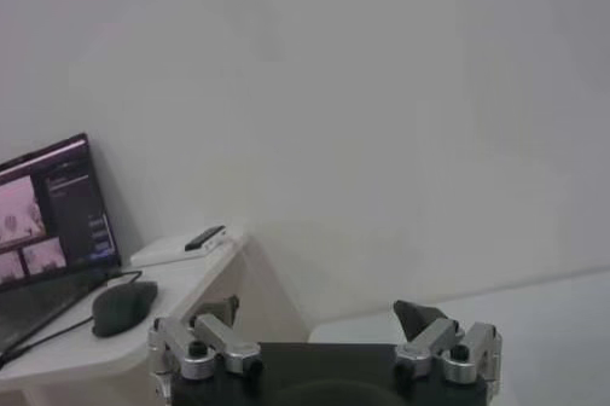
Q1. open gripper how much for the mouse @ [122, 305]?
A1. 70 millimetres

